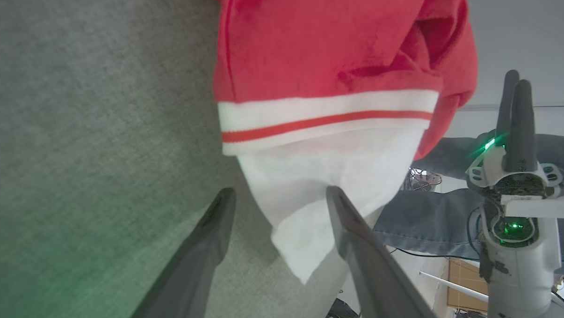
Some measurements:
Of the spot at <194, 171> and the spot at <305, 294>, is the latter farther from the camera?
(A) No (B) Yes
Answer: (B) Yes
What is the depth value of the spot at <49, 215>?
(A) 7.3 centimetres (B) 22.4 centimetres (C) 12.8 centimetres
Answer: (A) 7.3 centimetres
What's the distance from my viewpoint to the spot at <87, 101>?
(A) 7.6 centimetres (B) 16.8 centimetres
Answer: (A) 7.6 centimetres
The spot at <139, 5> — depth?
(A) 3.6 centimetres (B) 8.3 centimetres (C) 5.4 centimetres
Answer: (B) 8.3 centimetres
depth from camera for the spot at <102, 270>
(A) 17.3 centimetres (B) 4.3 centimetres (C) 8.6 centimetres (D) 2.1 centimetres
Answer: (C) 8.6 centimetres
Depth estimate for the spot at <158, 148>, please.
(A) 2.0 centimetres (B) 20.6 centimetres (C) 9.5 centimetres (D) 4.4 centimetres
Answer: (C) 9.5 centimetres
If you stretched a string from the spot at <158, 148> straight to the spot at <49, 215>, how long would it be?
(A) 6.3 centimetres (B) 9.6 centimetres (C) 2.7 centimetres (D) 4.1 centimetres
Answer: (D) 4.1 centimetres
